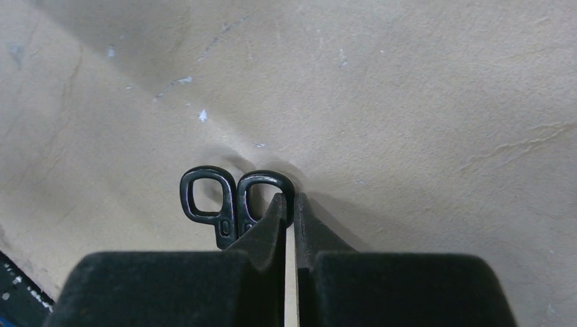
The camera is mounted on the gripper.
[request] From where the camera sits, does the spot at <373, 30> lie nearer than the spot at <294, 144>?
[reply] yes
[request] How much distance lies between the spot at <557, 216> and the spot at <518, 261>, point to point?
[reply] 2.5 cm
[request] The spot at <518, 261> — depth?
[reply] 13.1 cm
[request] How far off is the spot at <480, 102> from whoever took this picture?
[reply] 12.1 cm
